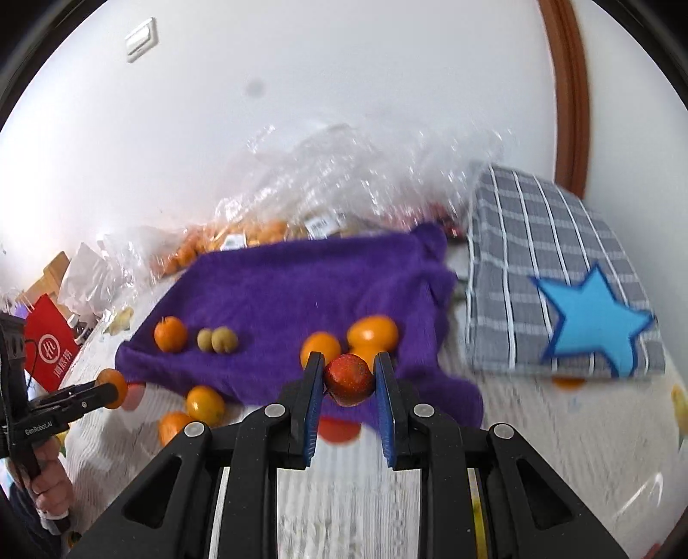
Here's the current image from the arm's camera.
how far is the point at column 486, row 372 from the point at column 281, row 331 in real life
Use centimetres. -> 19.8 cm
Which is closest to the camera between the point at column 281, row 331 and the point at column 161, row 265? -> the point at column 281, row 331
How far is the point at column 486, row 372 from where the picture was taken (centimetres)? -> 18.8 cm
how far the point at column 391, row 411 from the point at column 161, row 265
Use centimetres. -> 48.3 cm
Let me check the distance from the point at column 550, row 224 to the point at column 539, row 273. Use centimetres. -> 8.9 cm
